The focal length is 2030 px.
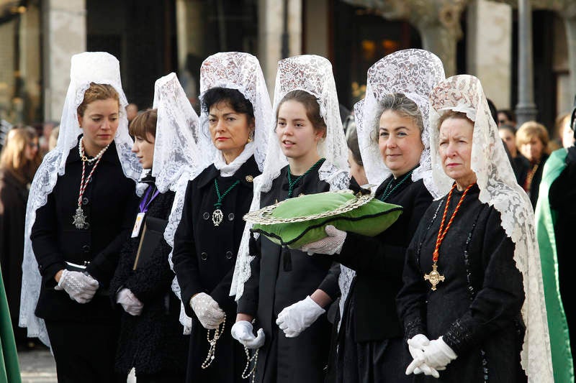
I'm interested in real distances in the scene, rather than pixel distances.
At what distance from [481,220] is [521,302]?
0.36m

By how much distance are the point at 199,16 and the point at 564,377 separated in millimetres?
29227

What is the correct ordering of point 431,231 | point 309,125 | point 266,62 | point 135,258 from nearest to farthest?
point 431,231 < point 309,125 < point 135,258 < point 266,62

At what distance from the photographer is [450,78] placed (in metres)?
8.12

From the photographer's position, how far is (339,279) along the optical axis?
9.09m

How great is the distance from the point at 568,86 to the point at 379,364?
110ft

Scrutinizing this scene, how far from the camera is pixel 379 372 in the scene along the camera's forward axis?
8437mm

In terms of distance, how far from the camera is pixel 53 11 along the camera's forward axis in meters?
35.2

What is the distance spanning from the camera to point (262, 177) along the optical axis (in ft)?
32.7

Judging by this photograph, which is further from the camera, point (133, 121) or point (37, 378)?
point (37, 378)

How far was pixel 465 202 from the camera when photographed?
26.1ft

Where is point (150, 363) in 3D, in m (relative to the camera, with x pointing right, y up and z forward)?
(-0.73, -0.92, 10.75)

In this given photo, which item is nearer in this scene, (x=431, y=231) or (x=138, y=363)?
(x=431, y=231)

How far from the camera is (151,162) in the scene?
11828mm

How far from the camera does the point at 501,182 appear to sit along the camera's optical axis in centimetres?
782

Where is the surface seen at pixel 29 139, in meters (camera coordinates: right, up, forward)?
(-2.45, 0.50, 19.22)

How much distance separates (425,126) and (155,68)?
30949mm

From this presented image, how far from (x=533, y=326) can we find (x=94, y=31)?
31.6 m

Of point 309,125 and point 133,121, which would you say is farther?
point 133,121

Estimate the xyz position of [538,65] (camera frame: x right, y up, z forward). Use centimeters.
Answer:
(519, 262, 4191)

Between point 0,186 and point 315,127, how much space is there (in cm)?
1006

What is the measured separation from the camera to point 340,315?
8.98 meters

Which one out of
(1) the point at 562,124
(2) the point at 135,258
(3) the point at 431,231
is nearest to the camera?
(3) the point at 431,231
